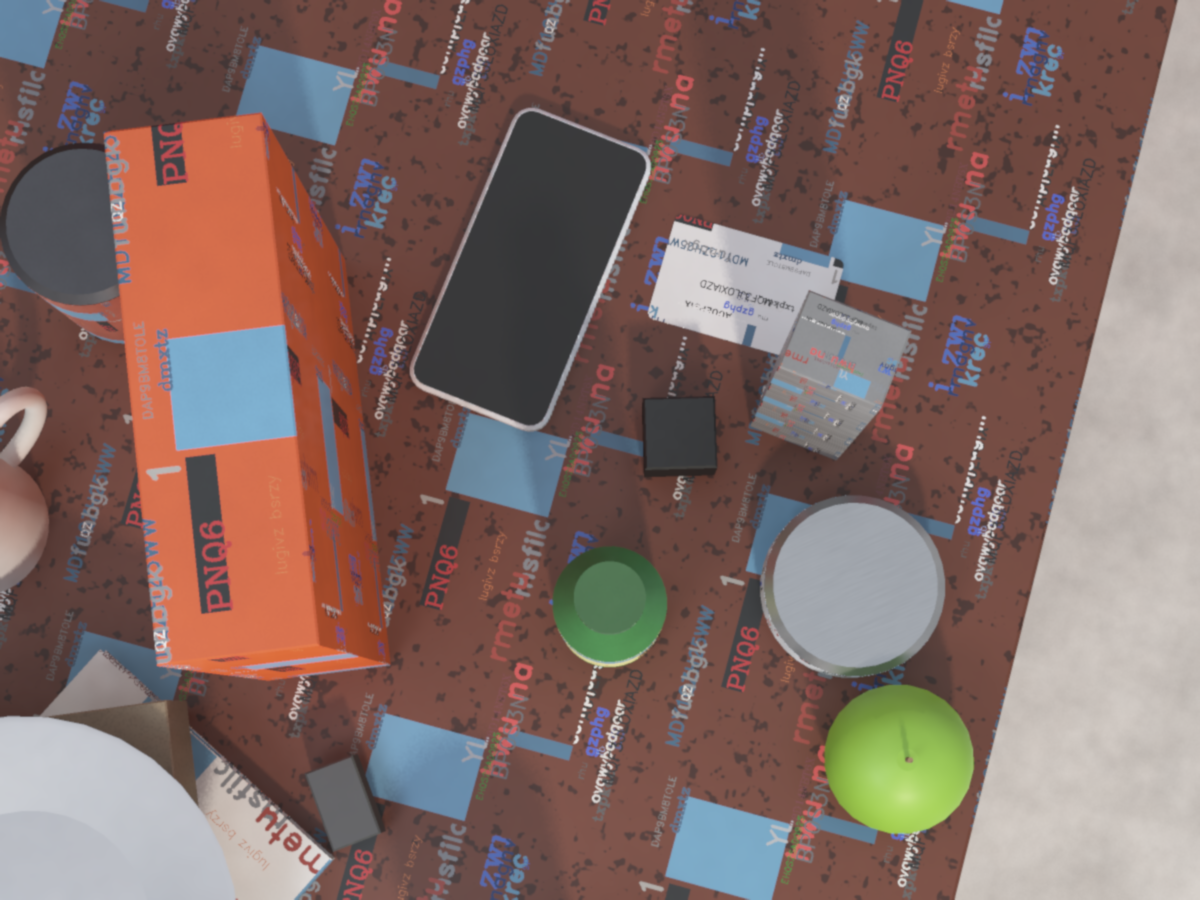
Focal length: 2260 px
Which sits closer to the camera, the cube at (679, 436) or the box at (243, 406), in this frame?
The box.
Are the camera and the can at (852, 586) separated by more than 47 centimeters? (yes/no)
Yes.
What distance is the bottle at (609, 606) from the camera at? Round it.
Around 94 centimeters.
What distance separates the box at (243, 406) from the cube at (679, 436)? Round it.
Around 29 centimeters.
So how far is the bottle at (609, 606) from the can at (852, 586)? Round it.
Around 16 centimeters.
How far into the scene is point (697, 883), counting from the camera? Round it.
Around 107 centimeters.
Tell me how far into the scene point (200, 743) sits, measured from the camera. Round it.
Around 107 centimeters.
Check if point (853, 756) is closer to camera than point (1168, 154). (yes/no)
Yes.
